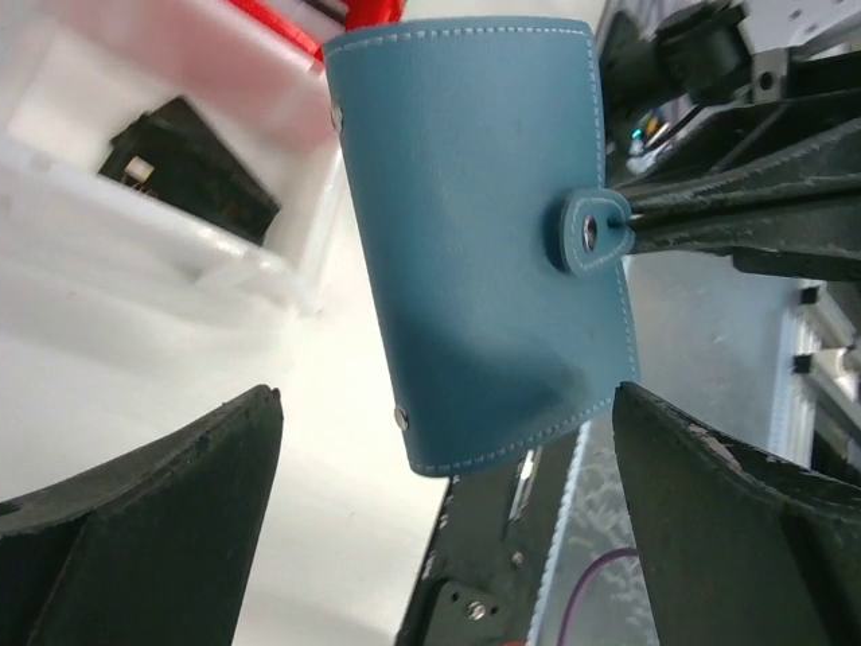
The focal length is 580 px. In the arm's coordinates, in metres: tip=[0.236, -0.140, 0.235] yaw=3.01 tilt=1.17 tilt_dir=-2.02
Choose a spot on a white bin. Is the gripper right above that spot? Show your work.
White bin: at (76, 63)
Where the gripper would land: (443, 397)
Error right in the picture ≈ -0.085 m
Error up in the picture ≈ 0.184 m
Picture right, in the arm's axes = (cos(yaw), sin(yaw)) = (cos(3.01), sin(3.01)) = (-0.991, 0.131)
Picture up, in the arm's axes = (-sin(yaw), cos(yaw)) = (-0.131, -0.991)
Move = error right × picture right + error up × picture up = -0.085 × (-0.991, 0.131) + 0.184 × (-0.131, -0.991) = (0.060, -0.193) m
New position = tip + move = (0.236, -0.140) + (0.060, -0.193) = (0.296, -0.333) m
Distance to move = √(0.060² + (-0.193)²) = 0.202 m
Lined up (within 0.02 m)? 0.202 ≥ 0.02, so no
